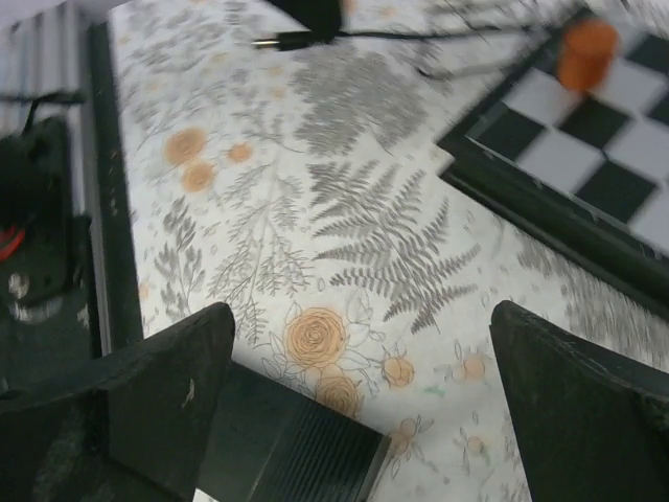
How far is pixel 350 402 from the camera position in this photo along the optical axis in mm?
262

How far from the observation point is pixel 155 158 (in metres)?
0.40

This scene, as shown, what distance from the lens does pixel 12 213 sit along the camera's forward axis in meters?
0.37

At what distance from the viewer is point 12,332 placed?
344mm

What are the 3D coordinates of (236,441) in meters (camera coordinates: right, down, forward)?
(-0.052, 0.102, 0.243)

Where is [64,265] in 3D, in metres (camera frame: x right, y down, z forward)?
(-0.205, 0.011, 0.356)

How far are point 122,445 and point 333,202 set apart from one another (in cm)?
25.9

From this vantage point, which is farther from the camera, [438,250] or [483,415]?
[438,250]

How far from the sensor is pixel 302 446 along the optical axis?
0.761 feet

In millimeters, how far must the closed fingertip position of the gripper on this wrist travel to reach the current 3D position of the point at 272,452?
127

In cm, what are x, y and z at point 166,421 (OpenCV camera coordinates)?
(-3.7, 3.8, 10.2)

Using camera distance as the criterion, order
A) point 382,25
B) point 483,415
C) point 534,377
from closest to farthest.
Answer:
1. point 534,377
2. point 483,415
3. point 382,25

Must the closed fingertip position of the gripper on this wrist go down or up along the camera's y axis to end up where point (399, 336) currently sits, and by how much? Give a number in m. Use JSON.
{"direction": "down", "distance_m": 0.032}

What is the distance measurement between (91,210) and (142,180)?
0.166 feet

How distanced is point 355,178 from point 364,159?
0.69 inches

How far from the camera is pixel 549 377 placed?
0.10 m

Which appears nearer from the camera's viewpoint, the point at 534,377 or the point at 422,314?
the point at 534,377

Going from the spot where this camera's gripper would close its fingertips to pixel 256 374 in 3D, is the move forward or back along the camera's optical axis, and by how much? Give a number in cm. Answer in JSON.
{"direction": "forward", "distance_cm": 10.8}

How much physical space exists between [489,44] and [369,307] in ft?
0.81

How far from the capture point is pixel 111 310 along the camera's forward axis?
34.3 centimetres

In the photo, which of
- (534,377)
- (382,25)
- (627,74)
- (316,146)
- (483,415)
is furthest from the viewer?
(382,25)

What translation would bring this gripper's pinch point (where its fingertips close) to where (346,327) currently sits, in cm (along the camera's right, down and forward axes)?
(-0.1, 2.8, 13.5)

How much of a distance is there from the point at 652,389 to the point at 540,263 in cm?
21.3

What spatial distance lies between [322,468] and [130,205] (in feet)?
0.88

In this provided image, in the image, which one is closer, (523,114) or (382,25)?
(523,114)

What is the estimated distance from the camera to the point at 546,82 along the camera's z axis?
0.29m

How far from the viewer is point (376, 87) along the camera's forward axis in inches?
14.74
